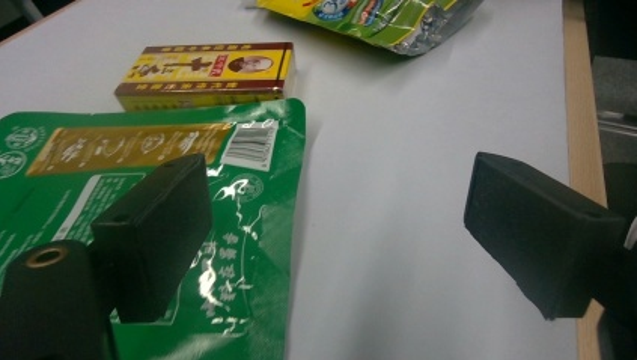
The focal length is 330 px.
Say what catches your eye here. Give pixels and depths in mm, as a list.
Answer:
- yellow-and-red box (210, 71): 233 mm
- green pouch (112, 164): 199 mm

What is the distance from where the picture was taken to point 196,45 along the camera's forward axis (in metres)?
0.256

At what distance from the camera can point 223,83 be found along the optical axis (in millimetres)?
223

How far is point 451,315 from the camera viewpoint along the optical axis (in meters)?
0.146

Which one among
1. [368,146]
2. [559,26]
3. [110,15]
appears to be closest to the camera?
[368,146]

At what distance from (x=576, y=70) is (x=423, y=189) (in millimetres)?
199

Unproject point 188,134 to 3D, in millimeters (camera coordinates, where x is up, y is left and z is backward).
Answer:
(29, 84, -211)

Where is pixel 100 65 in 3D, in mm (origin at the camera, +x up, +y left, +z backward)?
(104, 198, -295)

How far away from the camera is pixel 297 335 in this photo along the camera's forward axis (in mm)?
145

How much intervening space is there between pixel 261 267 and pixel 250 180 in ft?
0.172

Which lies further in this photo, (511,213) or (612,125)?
(612,125)

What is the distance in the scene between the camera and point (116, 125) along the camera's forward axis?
0.228 m

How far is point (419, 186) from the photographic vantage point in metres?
0.190

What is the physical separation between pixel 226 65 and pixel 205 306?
0.167 metres

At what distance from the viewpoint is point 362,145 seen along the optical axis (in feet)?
0.699

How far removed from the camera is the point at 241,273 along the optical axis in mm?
154

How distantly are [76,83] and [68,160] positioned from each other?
4.24 inches

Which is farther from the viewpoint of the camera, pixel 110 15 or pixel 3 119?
pixel 110 15
